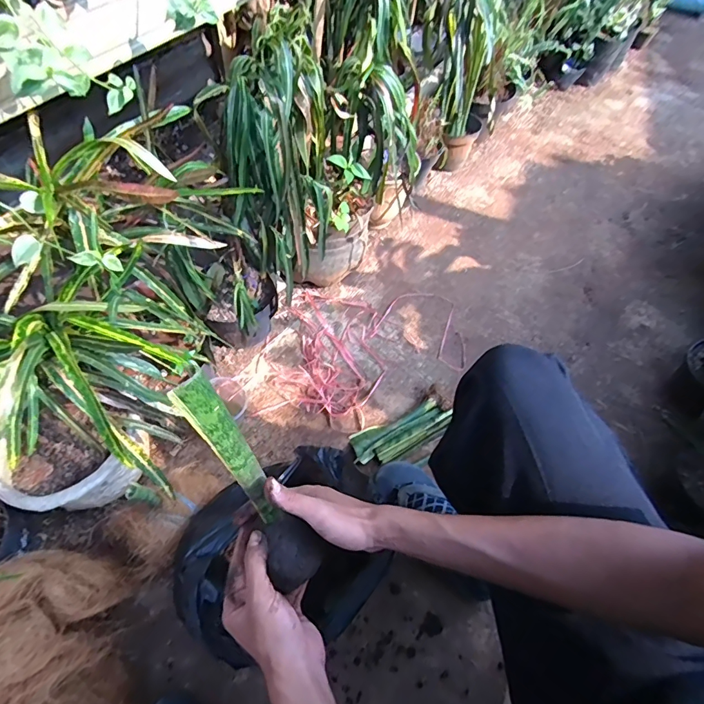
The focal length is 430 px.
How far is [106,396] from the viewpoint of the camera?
2.084 feet

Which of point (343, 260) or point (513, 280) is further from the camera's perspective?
point (513, 280)

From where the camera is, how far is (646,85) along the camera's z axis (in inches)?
65.56

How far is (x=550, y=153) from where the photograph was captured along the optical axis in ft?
4.631

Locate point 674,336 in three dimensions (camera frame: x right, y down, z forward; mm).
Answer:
(748, -35, 1003)

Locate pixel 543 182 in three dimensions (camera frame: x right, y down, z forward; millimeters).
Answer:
(586, -519, 1326)

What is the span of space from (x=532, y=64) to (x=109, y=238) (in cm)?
144.1

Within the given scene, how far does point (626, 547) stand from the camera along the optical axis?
1.073 ft

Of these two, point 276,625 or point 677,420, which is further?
point 677,420

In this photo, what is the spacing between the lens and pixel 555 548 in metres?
0.347

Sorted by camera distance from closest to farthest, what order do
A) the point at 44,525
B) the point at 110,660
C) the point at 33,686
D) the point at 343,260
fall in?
the point at 33,686, the point at 110,660, the point at 44,525, the point at 343,260

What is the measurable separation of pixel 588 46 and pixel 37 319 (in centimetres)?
188.0

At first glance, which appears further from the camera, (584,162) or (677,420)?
(584,162)

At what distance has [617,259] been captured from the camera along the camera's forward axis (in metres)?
1.148

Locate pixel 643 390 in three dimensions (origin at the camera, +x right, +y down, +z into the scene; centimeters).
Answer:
(63.1, 8.3, 93.6)

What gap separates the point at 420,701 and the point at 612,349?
0.803 meters

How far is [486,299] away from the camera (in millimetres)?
1052

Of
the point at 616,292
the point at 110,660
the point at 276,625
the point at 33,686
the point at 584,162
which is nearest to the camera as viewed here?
the point at 276,625

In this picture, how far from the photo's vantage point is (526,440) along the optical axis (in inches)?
15.58

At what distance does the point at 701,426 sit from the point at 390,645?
2.158 ft

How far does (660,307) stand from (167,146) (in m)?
1.384

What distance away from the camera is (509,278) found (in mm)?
1103

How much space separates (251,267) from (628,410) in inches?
32.87
